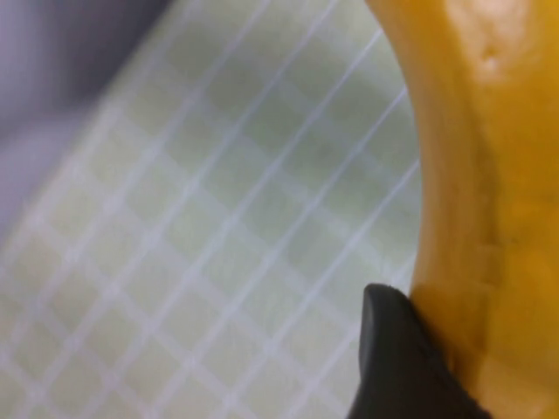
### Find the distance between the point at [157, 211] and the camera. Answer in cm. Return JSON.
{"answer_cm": 41.2}

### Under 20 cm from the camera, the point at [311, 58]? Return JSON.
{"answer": false}

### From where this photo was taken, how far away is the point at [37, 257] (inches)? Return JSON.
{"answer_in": 16.7}

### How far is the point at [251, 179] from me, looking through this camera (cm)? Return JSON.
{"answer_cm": 40.1}

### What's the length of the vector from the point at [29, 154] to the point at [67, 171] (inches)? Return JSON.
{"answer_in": 1.4}

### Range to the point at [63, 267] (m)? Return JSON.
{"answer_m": 0.422}

